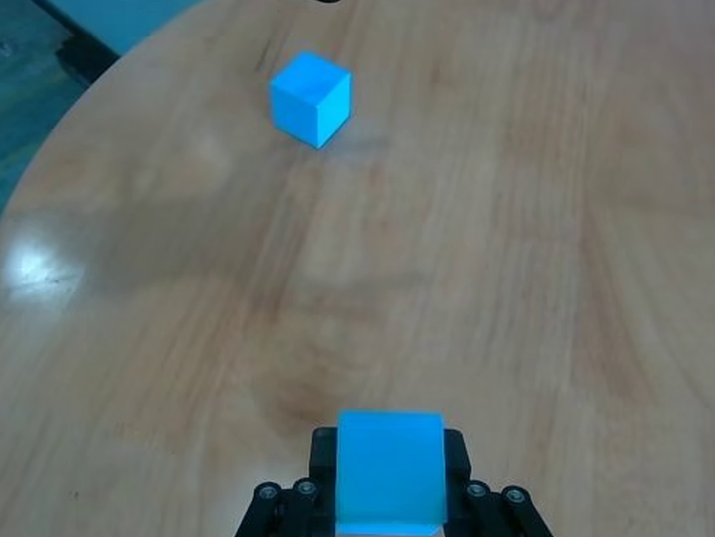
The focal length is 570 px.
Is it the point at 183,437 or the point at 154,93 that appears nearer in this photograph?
the point at 183,437

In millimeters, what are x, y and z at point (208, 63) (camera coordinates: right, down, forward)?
(-89, -121, 342)

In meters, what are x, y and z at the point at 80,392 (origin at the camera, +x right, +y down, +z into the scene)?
(-0.118, 0.053, 0.239)

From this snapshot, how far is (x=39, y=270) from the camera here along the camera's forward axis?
0.878 ft

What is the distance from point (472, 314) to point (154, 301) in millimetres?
146

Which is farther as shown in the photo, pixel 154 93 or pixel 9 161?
pixel 9 161

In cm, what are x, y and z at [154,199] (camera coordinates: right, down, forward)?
(-10.3, -3.5, 29.1)

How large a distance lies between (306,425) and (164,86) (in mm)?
215

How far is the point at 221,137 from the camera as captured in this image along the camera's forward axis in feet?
1.027

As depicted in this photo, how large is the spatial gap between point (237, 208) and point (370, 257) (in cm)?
7.3

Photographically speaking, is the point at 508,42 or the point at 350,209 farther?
the point at 508,42

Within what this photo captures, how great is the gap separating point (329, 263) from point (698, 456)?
0.585 feet

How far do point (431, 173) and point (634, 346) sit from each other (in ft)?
0.425

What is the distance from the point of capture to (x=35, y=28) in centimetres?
141.0

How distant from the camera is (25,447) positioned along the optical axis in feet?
0.741

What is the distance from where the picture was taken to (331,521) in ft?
0.450

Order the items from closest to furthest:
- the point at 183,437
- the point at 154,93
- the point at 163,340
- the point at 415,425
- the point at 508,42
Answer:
1. the point at 415,425
2. the point at 183,437
3. the point at 163,340
4. the point at 154,93
5. the point at 508,42

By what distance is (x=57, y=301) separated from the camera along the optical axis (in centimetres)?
26.0

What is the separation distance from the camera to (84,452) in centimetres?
22.6

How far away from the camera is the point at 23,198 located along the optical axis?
0.946 feet

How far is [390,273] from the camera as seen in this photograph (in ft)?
0.896

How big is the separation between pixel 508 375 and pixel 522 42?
0.218 meters

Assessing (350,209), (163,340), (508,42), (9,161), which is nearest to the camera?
(163,340)
